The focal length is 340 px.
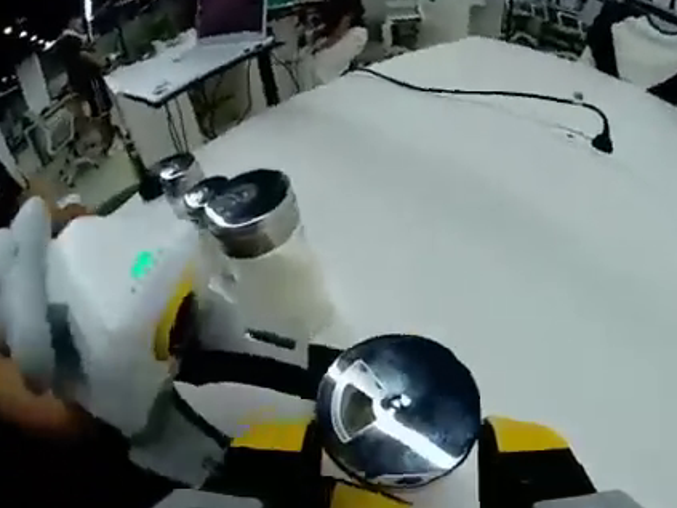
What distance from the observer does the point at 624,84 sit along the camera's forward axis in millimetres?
604

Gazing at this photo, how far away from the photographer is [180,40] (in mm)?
2279

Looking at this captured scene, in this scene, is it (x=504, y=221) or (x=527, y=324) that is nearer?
(x=527, y=324)

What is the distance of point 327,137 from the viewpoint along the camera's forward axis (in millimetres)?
475

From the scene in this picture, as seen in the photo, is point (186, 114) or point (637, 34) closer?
point (637, 34)

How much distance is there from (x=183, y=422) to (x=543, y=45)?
190.24 inches

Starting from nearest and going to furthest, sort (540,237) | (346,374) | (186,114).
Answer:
1. (346,374)
2. (540,237)
3. (186,114)

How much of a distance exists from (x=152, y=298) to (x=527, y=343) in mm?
241

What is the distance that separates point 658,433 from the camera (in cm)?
13.4

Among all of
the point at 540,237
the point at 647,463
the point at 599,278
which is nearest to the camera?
the point at 647,463

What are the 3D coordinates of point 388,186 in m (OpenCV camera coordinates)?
(0.054, -0.076, 0.371)

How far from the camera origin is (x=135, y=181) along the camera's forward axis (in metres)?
2.151

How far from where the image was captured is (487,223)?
0.308 m

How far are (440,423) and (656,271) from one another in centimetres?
32.2

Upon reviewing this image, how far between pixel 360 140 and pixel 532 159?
23.5cm

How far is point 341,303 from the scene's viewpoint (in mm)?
275

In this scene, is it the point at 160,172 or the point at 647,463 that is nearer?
the point at 647,463

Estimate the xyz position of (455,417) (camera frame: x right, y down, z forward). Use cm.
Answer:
(3.4, 4.9, 8.8)

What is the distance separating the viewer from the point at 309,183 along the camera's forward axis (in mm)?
399

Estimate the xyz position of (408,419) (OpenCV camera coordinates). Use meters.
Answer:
(0.019, 0.049, 0.090)

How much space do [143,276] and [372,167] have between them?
0.351m

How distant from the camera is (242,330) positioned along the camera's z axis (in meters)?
0.160

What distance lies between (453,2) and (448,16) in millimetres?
174
